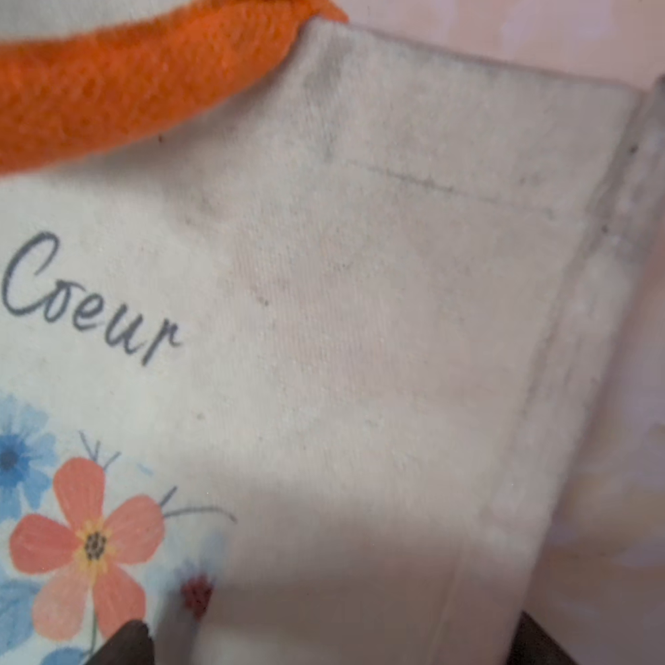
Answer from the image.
Which border of the frame, right or left, lies furthest from the leaf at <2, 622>?
A. right
B. left
Answer: A. right
Are both of these false from the camera's view: 'the leaf is left of the gripper' and 'the gripper is right of the leaf'?
A. no
B. yes
Answer: A. no
After the wrist spins the camera 360 degrees about its viewing axis, where does the cloth at <195, 380> appear, left or right?
A. left
B. right
Answer: A. left
